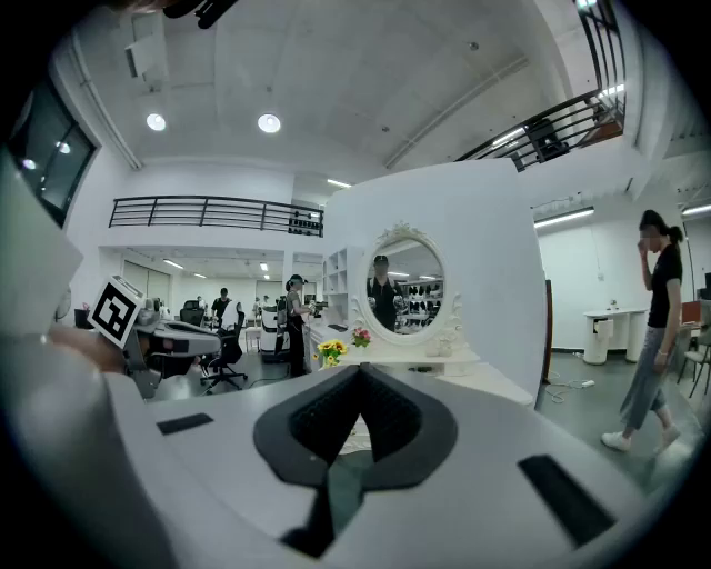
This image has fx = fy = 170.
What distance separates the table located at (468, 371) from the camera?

2.3 ft.

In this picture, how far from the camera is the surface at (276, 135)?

11.3 ft.

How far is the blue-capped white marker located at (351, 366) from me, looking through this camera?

Not found.

